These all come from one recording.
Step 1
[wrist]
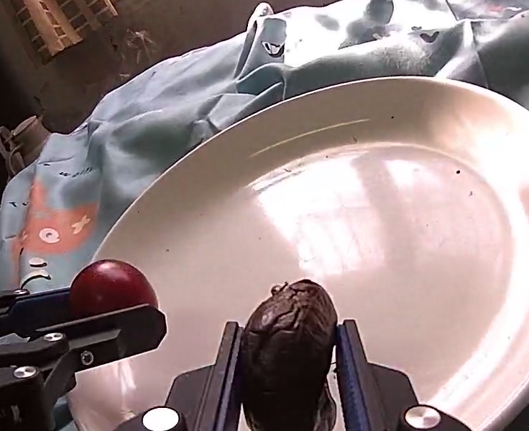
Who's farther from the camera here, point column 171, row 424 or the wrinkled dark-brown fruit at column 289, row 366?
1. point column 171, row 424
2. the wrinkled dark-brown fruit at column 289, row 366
2.
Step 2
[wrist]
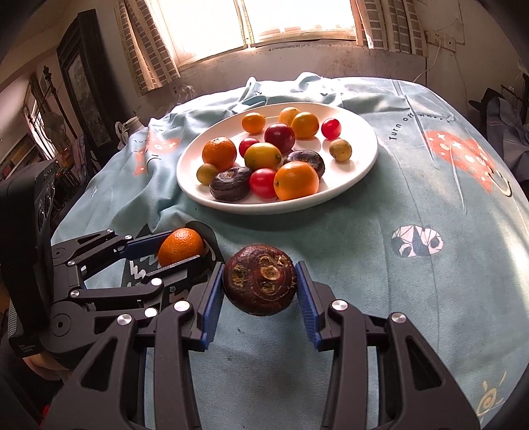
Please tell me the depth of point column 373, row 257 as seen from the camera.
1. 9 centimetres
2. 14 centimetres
2.
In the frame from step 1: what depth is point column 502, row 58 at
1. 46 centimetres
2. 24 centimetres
2.
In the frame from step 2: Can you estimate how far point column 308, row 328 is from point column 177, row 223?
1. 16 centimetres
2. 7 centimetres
1.
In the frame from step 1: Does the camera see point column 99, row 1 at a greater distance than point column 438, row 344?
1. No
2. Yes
2.
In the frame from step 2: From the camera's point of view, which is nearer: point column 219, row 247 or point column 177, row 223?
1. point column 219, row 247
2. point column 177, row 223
1.
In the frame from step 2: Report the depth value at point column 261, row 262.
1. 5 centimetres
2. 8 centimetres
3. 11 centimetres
3.
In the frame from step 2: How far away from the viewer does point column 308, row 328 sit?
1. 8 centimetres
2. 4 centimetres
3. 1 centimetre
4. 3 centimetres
1.
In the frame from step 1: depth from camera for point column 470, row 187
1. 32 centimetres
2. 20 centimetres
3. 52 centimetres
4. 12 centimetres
2.
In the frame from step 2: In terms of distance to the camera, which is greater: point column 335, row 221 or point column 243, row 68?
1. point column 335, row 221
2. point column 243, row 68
2.
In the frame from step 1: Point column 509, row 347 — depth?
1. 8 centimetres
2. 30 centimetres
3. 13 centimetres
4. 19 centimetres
3.
